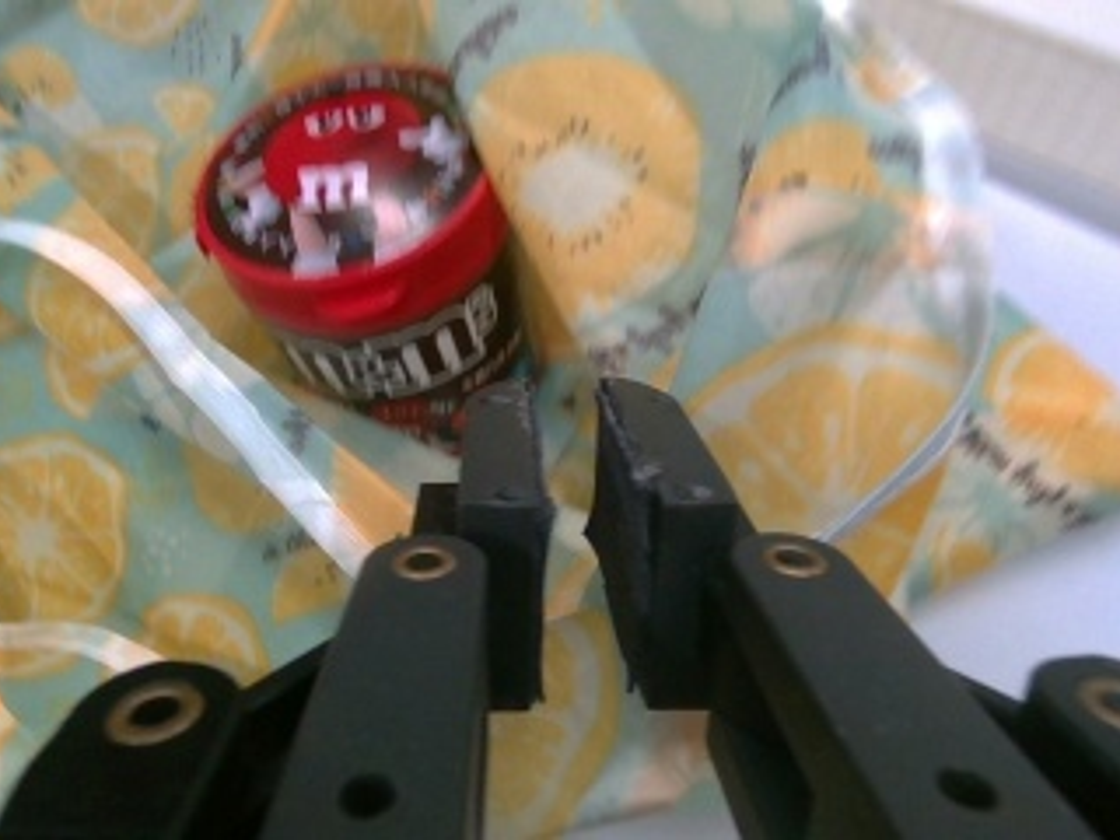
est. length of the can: 8.2 centimetres.
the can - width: 5.2 centimetres.
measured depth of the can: 14.0 centimetres.
